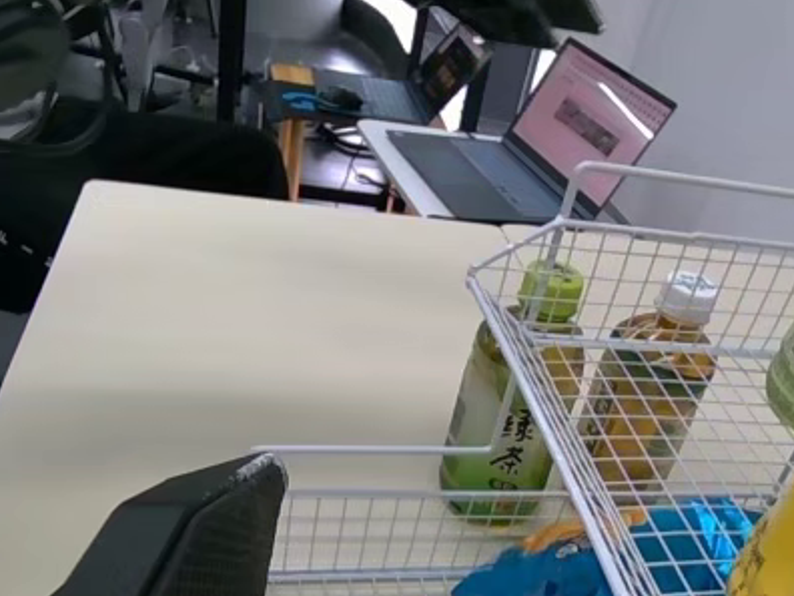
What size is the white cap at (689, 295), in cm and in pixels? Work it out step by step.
Actual size ≈ 2.8 cm
Opposite edges: (677, 322), (701, 273)
Size in the image = √((701 − 677)² + (322 − 273)²) = 55 px
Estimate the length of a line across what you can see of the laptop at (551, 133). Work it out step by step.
Actual size ≈ 35.5 cm
Opposite edges: (436, 193), (647, 85)
Size in the image = √((647 − 436)² + (193 − 85)²) = 237 px
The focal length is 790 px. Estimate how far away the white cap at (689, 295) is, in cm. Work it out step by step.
Depth = focal length × actual size ÷ size in the image = 790 × 2.8 ÷ 55 = 40.2 cm
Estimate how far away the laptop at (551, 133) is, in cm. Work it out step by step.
Depth = focal length × actual size ÷ size in the image = 790 × 35.5 ÷ 237 = 118.3 cm
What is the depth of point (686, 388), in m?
0.411
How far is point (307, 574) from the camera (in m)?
0.381
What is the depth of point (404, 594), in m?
0.387
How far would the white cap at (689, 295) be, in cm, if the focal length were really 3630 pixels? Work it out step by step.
Depth = focal length × actual size ÷ size in the image = 3630 × 2.8 ÷ 55 = 184.8 cm
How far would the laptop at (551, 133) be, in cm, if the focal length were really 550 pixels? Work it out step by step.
Depth = focal length × actual size ÷ size in the image = 550 × 35.5 ÷ 237 = 82.4 cm
